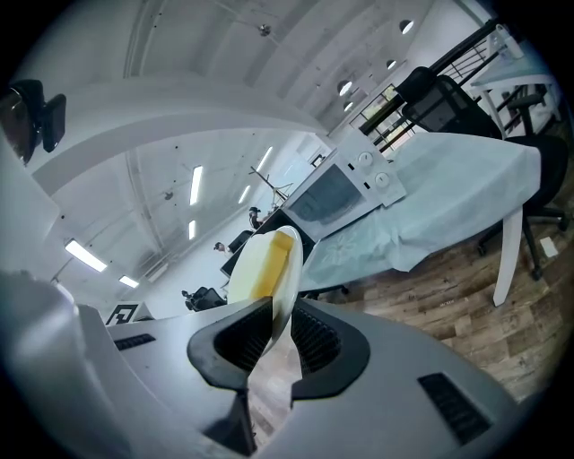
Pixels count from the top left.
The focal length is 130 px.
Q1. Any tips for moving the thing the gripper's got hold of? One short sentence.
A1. Keep it level and move slowly so the yellow piece doesn't slide off.

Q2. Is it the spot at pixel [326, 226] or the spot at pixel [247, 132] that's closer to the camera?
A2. the spot at pixel [326, 226]

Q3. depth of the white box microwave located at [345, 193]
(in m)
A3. 0.4 m

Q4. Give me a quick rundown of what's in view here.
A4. A gripper with black ribbed fingers is holding a white plate-like item with something yellow on it, in a bright office-style room. Behind it is a table with a pale cloth and a white microwave on top. There are black office chairs, a wood-look floor and strip lights on a white ceiling.

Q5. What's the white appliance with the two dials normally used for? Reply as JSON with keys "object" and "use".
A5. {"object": "microwave", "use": "heating or reheating food"}

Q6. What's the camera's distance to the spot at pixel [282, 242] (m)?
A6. 0.1 m

